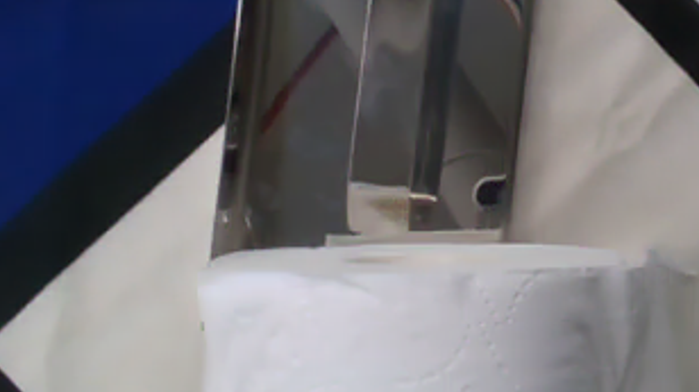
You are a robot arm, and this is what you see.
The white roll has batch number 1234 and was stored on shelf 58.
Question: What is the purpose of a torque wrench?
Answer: A torque wrench is used to tighten a fastener to a specified torque.

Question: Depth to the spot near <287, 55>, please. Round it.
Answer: about 0.36 meters

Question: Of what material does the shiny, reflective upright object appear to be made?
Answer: Polished metal, apparently

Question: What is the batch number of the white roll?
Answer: Batch number 1234

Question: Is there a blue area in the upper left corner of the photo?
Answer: Yes, there is a blue area in the upper left corner.

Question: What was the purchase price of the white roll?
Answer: The photo cannot show this.

